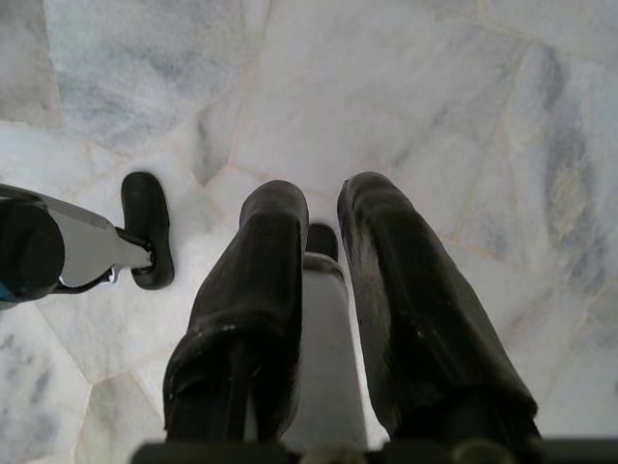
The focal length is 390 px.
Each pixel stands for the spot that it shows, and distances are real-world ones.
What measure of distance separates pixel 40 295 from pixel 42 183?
1.361 feet

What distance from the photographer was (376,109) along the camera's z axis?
0.610 meters

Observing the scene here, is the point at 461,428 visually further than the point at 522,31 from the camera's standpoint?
No

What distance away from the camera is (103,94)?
631mm

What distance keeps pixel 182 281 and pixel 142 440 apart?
32.2 cm

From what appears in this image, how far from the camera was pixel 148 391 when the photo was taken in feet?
2.320

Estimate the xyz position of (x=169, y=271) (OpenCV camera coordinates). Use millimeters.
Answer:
(-235, 73, 657)

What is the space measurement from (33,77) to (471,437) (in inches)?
31.12

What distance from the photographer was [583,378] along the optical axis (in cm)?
65.3

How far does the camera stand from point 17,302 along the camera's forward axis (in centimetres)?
32.8

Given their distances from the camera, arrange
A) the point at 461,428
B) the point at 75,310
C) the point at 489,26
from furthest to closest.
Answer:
the point at 75,310
the point at 489,26
the point at 461,428

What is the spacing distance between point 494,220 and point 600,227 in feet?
0.551

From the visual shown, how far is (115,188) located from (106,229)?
0.218 m

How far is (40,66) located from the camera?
2.070 ft

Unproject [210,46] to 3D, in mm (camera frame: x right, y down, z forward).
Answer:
(-155, -285, 610)

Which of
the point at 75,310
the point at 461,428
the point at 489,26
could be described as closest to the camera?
the point at 461,428

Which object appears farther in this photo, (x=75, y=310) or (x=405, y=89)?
(x=75, y=310)

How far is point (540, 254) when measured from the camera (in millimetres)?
630

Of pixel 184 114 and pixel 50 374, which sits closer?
pixel 184 114

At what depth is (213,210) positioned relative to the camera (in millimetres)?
647

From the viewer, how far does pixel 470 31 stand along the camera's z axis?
0.588 metres

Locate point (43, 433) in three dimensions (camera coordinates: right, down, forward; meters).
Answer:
(-0.502, 0.390, 0.738)

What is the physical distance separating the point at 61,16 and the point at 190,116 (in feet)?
0.839
